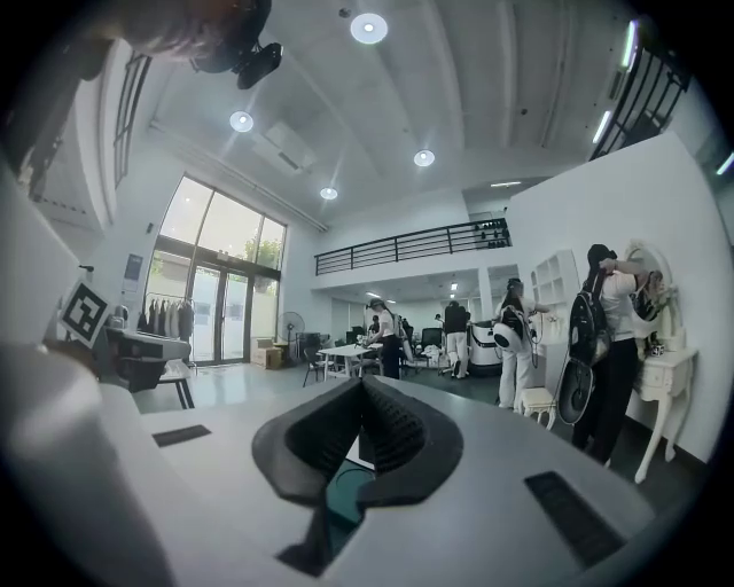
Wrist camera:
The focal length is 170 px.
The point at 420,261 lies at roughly 449 centimeters from the camera.
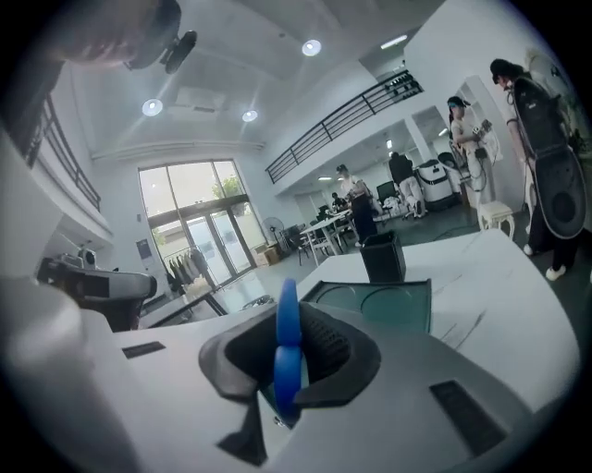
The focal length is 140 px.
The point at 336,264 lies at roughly 60 centimeters from the camera.
